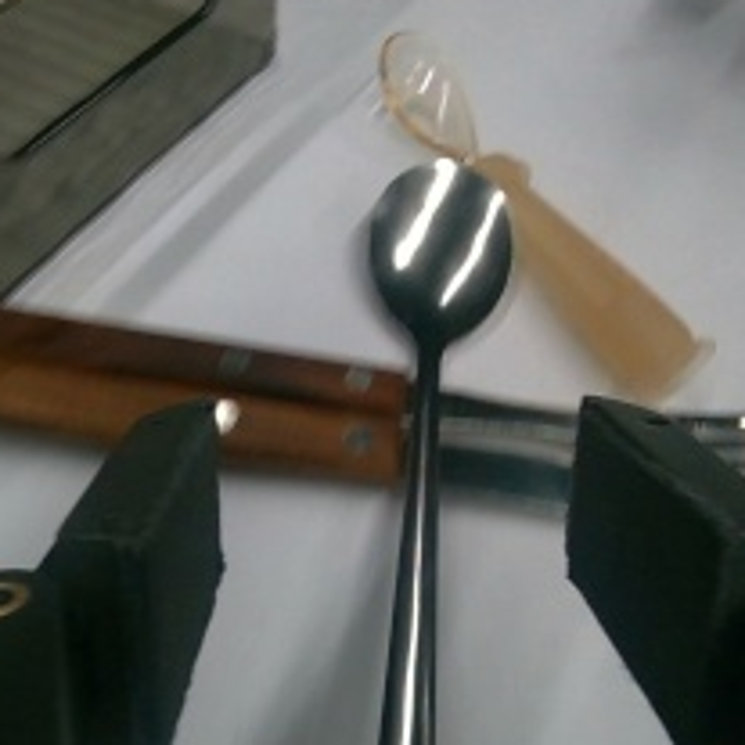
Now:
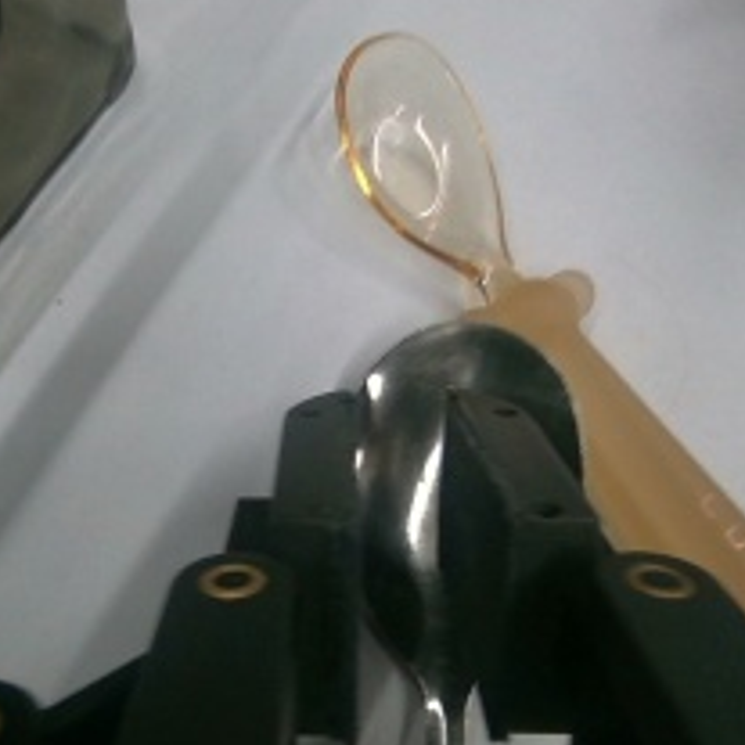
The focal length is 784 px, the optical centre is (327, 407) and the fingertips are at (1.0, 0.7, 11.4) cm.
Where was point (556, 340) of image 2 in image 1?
[510, 187]
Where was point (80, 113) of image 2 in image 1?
[242, 72]
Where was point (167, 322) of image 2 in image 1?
[278, 184]
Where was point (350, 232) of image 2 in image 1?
[387, 152]
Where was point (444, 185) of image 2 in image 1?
[443, 108]
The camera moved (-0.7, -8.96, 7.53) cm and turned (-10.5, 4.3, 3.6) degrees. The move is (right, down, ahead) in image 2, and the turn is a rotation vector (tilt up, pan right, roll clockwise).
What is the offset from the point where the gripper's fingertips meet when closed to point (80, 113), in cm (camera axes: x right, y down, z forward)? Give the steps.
In image 1: (242, 72)
Lens distortion: small
Corrected for the turn = (242, 72) rotated by (10.5, -4.3, -3.6) degrees = (141, -111)
Disparity in y = -111 - 113 = -224 px
Pixels from centre = -111 - 407 = -518 px
Depth = (focal length * move down - pixels from centre * move ahead) / disparity = (784 * (-8.96) - (-518) * 7.53) / (-224) = (-7024.64 - (-3900.54)) / (-224) = -3124.1 / (-224) = 13.9 cm
Right of the camera = (x - centre x) * depth / focal length = (80 - 327) * 13.9 / 784 = -4.4 cm
Down from the camera = (y - centre y) * depth / focal length = (113 - 407) * 13.9 / 784 = -5.2 cm
Offset = (right, down, depth) - fingertips = (-4.4, -5.2, 13.9) - (1.0, 0.7, 11.4) = (-5.4, -5.9, 2.5) cm
Would the fingertips close on that exact spot? no
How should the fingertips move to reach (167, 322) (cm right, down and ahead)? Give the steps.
In image 1: (278, 184)
Lens distortion: small
Corrected for the turn = (278, 184) rotated by (10.5, -4.3, -3.6) degrees = (193, 21)
Disparity in y = 21 - 322 = -301 px
Pixels from centre = 21 - 407 = -386 px
Depth = (focal length * move down - pixels from centre * move ahead) / disparity = (784 * (-8.96) - (-386) * 7.53) / (-301) = (-7024.64 - (-2906.58)) / (-301) = -4118.06 / (-301) = 13.7 cm
Right of the camera = (x - centre x) * depth / focal length = (167 - 327) * 13.7 / 784 = -2.8 cm
Down from the camera = (y - centre y) * depth / focal length = (322 - 407) * 13.7 / 784 = -1.5 cm
Offset = (right, down, depth) - fingertips = (-2.8, -1.5, 13.7) - (1.0, 0.7, 11.4) = (-3.8, -2.2, 2.3) cm
Would the fingertips close on that exact spot? no
